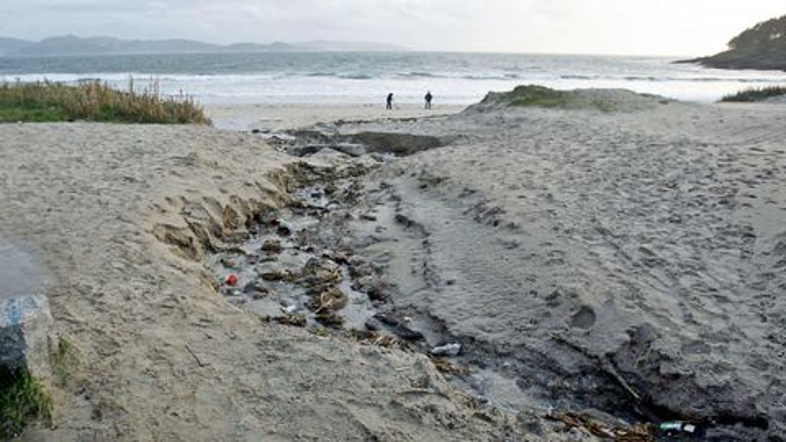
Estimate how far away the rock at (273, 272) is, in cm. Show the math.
Endpoints: (257, 271), (290, 271)
Physical size ~ 35.2 cm
Apparent size = 290 - 257 = 33 px
Focal length ~ 670 px
Depth = focal length * physical size / apparent size = 670 * 35.2 / 33 = 714.7 cm
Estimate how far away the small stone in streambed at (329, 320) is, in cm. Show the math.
Endpoints: (315, 316), (343, 321)
Physical size ~ 25.0 cm
Apparent size = sqrt((343 - 315)**2 + (321 - 316)**2) = 28 px
Depth = focal length * physical size / apparent size = 670 * 25.0 / 28 = 598.2 cm
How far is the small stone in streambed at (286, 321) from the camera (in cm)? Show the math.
Endpoints: (270, 318), (307, 322)
Physical size ~ 31.1 cm
Apparent size = sqrt((307 - 270)**2 + (322 - 318)**2) = 37 px
Depth = focal length * physical size / apparent size = 670 * 31.1 / 37 = 563.2 cm
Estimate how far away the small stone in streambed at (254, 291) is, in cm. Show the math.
Endpoints: (243, 290), (268, 290)
Physical size ~ 24.7 cm
Apparent size = 268 - 243 = 25 px
Depth = focal length * physical size / apparent size = 670 * 24.7 / 25 = 662.0 cm
